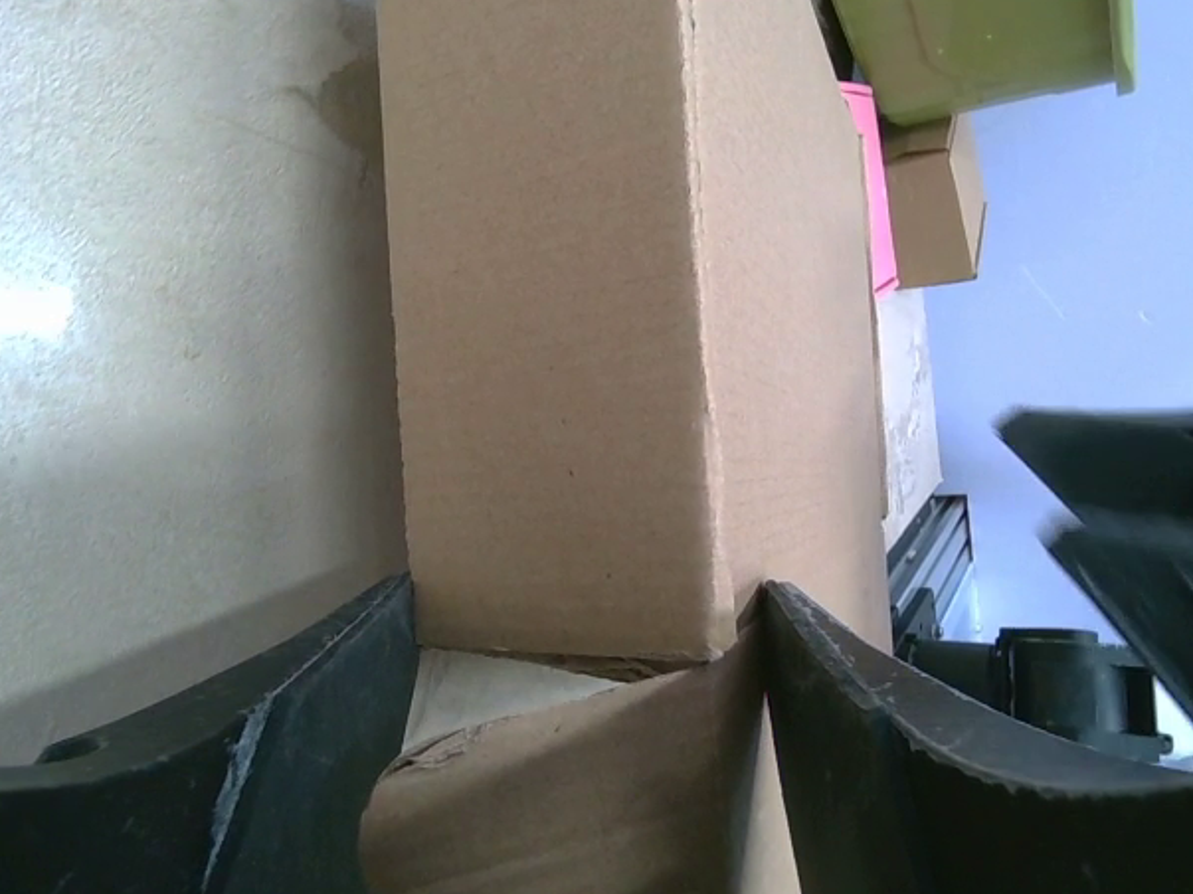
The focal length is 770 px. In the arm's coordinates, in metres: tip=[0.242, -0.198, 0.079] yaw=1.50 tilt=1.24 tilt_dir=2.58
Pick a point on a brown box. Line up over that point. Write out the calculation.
Brown box: pixel (622, 807)
Spot straight below the gripper: (589, 594)
Offset right in the image ≈ -0.023 m (measured parallel to the ground, though from here the point appears right of the landing spot)
Offset up in the image ≈ -0.030 m
Image right, in the arm's axes = (cos(yaw), sin(yaw)) = (cos(1.50), sin(1.50)) = (0.071, 0.997)
Image up, in the arm's axes = (-sin(yaw), cos(yaw)) = (-0.997, 0.071)
Move = offset right * image right + offset up * image up = -0.023 * (0.071, 0.997) + (-0.030) * (-0.997, 0.071) = (0.028, -0.025) m
Goal = tip + move = (0.242, -0.198) + (0.028, -0.025) = (0.270, -0.223) m
Length of the move = sqrt(0.028^2 + (-0.025)^2) = 0.038 m
Lined up before the move (within 0.02 m)? 0.038 >= 0.02, so no
